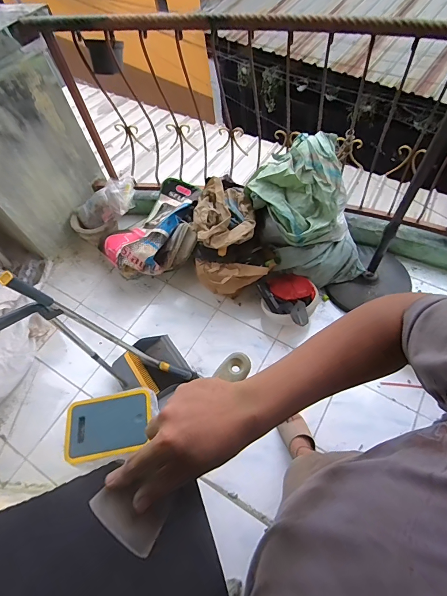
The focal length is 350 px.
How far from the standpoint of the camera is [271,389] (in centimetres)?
34.1

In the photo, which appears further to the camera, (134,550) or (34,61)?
(34,61)

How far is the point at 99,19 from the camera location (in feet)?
3.750

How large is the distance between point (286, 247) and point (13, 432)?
1297 mm

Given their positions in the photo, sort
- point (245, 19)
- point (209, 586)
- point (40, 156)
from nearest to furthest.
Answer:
point (209, 586) → point (245, 19) → point (40, 156)

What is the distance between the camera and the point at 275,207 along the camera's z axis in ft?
4.282

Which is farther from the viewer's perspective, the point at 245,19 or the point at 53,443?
the point at 53,443

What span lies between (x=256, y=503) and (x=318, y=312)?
77.6cm

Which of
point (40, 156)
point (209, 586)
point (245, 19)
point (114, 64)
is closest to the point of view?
point (209, 586)

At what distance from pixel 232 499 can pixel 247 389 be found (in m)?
1.076

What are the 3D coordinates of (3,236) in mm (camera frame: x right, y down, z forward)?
(-1087, -306, 1713)

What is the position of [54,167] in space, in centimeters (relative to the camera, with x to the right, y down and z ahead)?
(-76.9, -59.7, 155.3)

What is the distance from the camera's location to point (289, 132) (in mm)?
1467

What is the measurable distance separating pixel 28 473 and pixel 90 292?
0.744 meters

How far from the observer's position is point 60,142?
1.535 m

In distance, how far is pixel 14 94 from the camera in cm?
127.8

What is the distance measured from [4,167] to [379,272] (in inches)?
63.98

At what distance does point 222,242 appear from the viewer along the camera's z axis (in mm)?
1315

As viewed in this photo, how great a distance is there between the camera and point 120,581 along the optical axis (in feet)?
1.023

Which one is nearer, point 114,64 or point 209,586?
point 209,586

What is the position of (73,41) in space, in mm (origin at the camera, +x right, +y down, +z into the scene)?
(-550, -943, 1224)

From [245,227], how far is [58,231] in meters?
0.973

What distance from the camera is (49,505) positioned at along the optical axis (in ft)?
1.061
